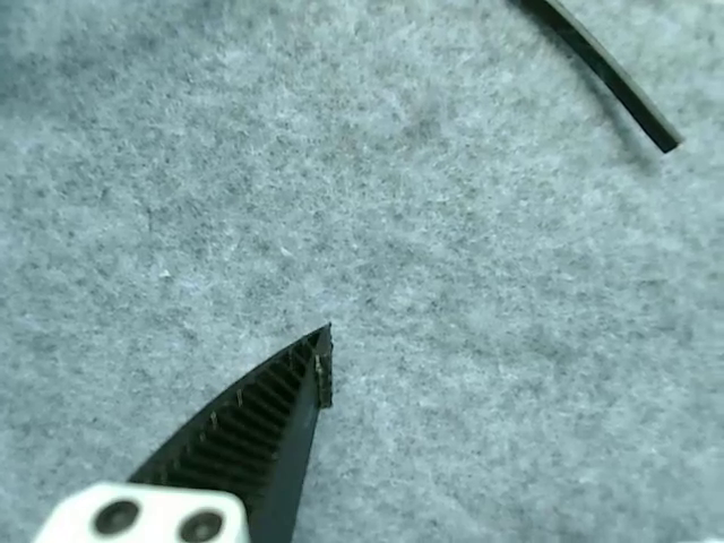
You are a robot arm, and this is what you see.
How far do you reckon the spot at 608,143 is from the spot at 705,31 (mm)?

33

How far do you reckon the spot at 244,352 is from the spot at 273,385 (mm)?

22

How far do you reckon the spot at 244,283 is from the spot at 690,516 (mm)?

127

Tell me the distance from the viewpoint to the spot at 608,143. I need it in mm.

119

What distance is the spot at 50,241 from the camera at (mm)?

126

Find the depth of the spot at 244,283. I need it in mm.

125

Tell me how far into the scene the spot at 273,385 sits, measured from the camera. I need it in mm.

107

